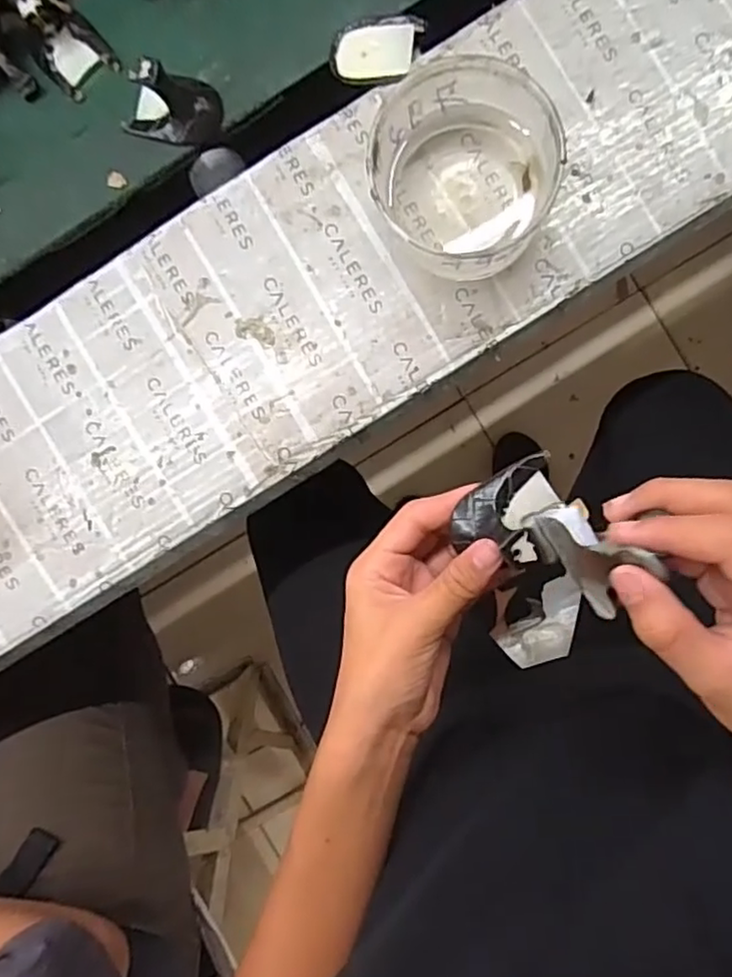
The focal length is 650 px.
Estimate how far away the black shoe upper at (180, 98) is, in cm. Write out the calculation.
Opposite edges: (124, 124), (223, 124)
Actual size ~ 7.0 cm
Size in the image = 223 - 124 = 99 px
Distance = focal length * actual size / size in the image = 650 * 7.0 / 99 = 46.0 cm
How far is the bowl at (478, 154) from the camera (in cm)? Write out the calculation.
Opposite edges: (466, 53), (466, 284)
Actual size ~ 14.8 cm
Size in the image = 284 - 53 = 231 px
Distance = focal length * actual size / size in the image = 650 * 14.8 / 231 = 41.6 cm
